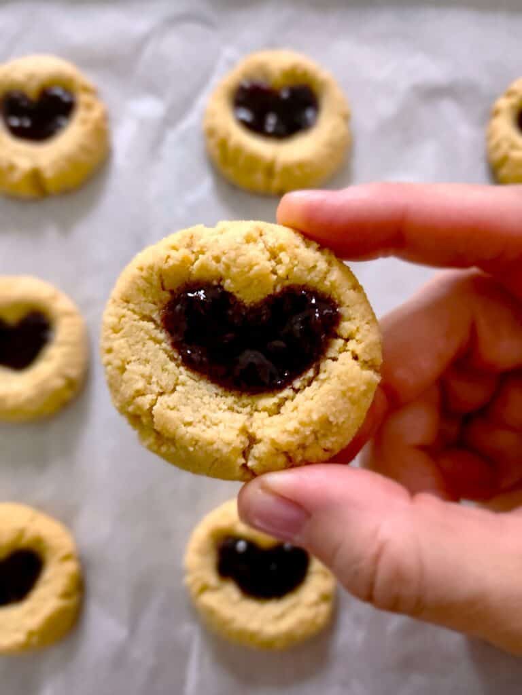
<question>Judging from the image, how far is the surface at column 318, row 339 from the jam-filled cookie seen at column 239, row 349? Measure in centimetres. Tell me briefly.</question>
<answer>It's about 1.4 cm.</answer>
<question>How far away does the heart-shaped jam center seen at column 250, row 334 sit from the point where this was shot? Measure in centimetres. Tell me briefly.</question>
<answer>It's 18.2 cm away.</answer>
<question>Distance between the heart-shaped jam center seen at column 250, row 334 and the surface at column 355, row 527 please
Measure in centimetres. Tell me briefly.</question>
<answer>Around 3.9 cm.</answer>
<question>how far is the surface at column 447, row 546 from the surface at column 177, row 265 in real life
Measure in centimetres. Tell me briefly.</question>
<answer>Close to 6.9 cm.</answer>
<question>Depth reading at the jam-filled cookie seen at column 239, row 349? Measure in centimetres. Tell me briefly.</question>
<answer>Depth: 18.1 cm.</answer>
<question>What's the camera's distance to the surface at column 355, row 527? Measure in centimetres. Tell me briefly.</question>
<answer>18.2 cm or so.</answer>
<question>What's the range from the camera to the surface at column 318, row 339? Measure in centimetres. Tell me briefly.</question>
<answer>It's 18.2 cm away.</answer>
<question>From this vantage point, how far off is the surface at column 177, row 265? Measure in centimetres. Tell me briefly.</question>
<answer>Roughly 18.1 cm.</answer>
